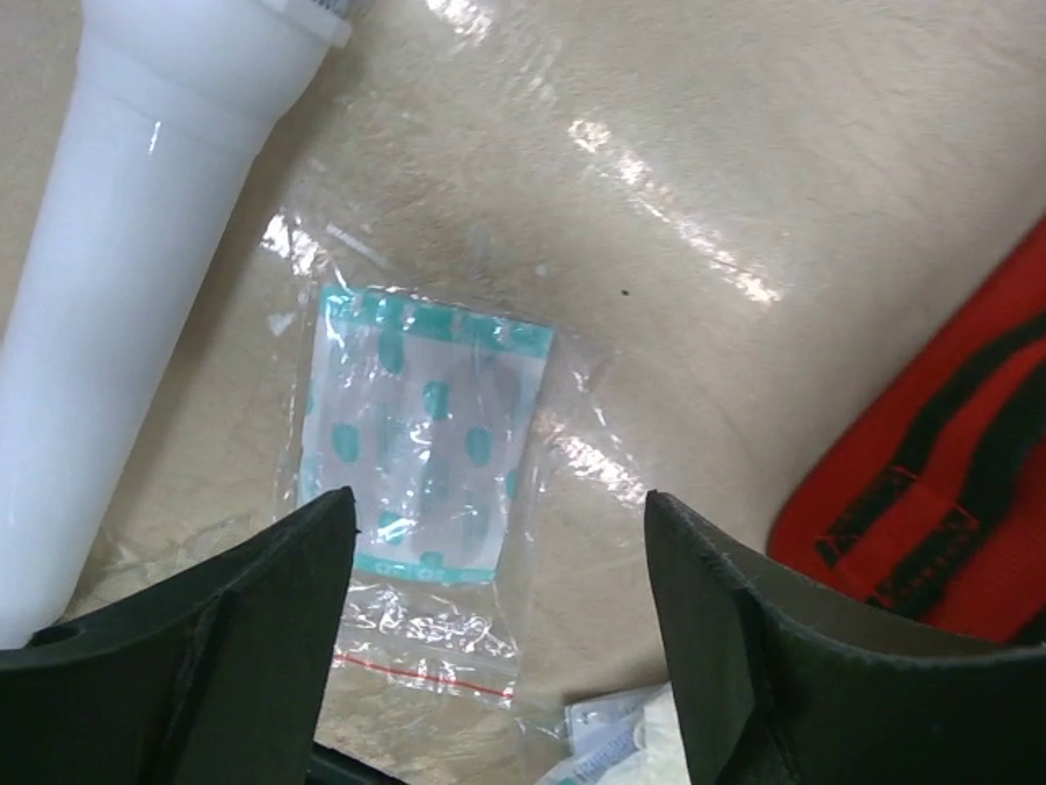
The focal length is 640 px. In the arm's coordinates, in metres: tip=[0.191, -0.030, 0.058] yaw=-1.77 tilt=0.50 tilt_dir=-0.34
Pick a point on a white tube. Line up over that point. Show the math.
White tube: pixel (133, 278)
Where the gripper would land: (492, 426)
Error right in the image ≈ -0.079 m
Error up in the image ≈ 0.050 m
Image right, in the arm's axes = (cos(yaw), sin(yaw)) = (cos(-1.77), sin(-1.77)) = (-0.198, -0.980)
Image up, in the arm's axes = (-sin(yaw), cos(yaw)) = (0.980, -0.198)
Move = error right · image right + error up · image up = -0.079 · (-0.198, -0.980) + 0.050 · (0.980, -0.198) = (0.065, 0.068) m
Target = tip + move = (0.191, -0.030) + (0.065, 0.068) = (0.256, 0.038) m
Distance to move = √(0.065² + 0.068²) = 0.094 m
Lined up before moving (within 0.02 m)? 0.094 ≥ 0.02, so no
